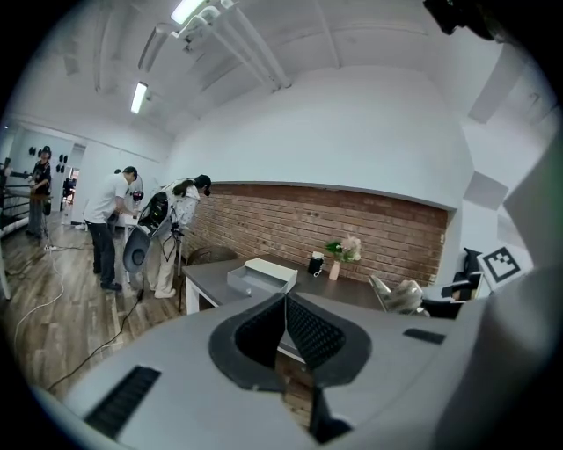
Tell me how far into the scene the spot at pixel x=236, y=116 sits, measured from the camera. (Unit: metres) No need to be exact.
~1.56 m.
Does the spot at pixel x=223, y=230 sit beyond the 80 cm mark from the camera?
Yes.
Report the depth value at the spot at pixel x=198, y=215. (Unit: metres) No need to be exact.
~1.89 m.
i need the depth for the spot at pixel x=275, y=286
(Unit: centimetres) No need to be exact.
~57 cm.
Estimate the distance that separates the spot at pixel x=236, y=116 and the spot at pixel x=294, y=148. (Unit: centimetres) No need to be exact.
~129 cm.
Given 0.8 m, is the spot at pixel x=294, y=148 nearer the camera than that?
No.
